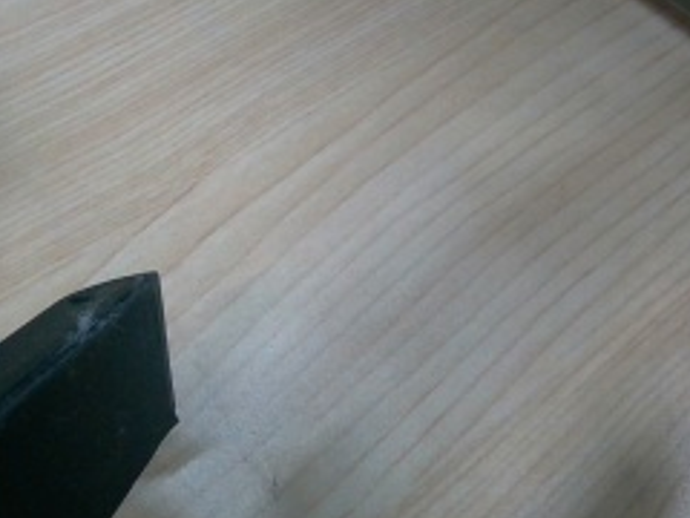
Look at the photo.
I'd like to know the distance between pixel (217, 99) and pixel (570, 450). I need it in inches. Leave out the unit. 4.7
Could you estimate how far pixel (570, 47) is from the camera in inches? Leave out the unit. 6.2
Need the camera-distance difference: pixel (570, 450) minus pixel (73, 332). I need it in inches. Leave out the unit. 1.5
Compared to pixel (340, 343), how much farther from the lens is pixel (208, 93) in inches? Leave out the unit. 1.5
Tell me the distance between pixel (208, 93) and pixel (73, 332). I need it in inches. Leave out the unit. 4.2
How far is pixel (317, 44) from where the picture was taken in inches? Leave out the unit. 6.7
How far into the scene is pixel (217, 99), counting from the camera in inches? Leave out the unit. 6.6
